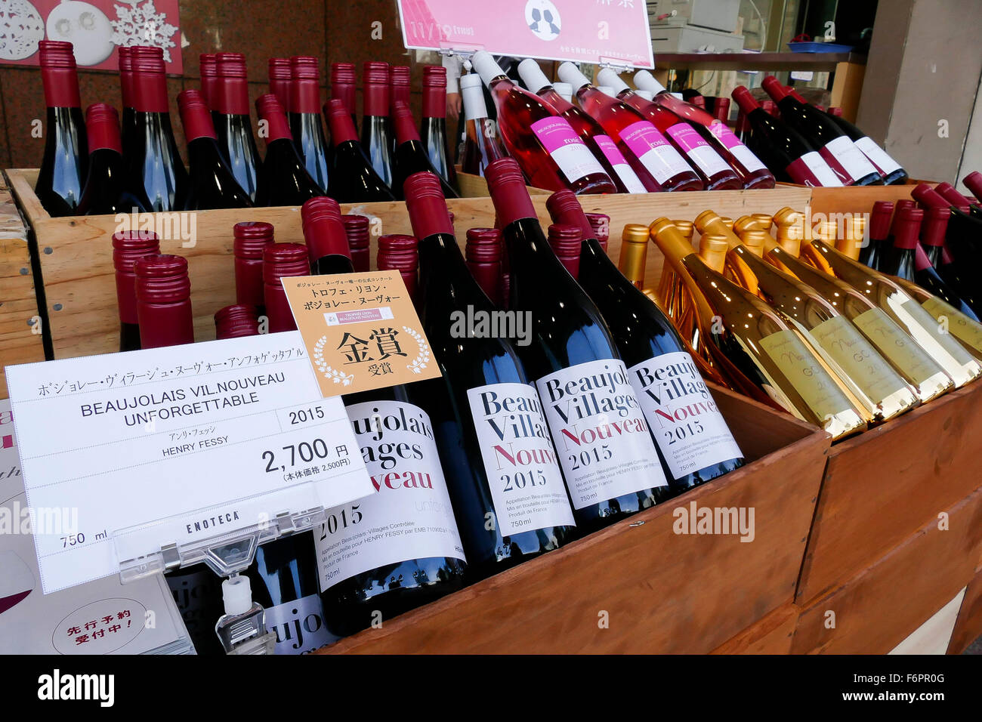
Input: Is the gap between the camera and the price sign card near (x=360, y=330) smaller than 35 cm? Reply YES or NO.
Output: NO
Input: Distance of the pink wine label near (x=654, y=151) from the lens, in cm? A rough figure will do. Just the number.
Output: 92
Input: Is the red wine bottle near (x=396, y=496) more than 20 cm from where the picture was taken? Reply YES or NO.
Output: YES
